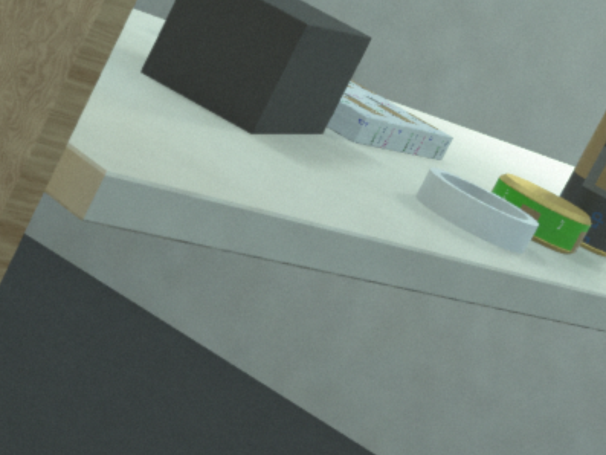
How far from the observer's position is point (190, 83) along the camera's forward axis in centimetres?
126.3

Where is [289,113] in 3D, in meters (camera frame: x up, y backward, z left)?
(0.085, -1.312, 0.010)

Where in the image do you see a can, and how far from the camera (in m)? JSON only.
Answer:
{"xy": [548, 211], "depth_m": 1.433}

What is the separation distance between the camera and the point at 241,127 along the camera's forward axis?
4.114 ft

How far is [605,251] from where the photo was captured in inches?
61.41

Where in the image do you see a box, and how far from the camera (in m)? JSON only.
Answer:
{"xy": [254, 54], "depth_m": 1.249}

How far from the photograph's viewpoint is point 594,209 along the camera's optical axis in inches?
60.89

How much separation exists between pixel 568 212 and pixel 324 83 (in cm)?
23.7

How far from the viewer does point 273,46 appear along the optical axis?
1244 millimetres

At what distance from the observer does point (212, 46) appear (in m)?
1.26

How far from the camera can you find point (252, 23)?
4.094 feet

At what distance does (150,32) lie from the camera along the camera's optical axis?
4.966ft

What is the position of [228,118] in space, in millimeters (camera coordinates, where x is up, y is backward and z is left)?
(78, -1256, 54)
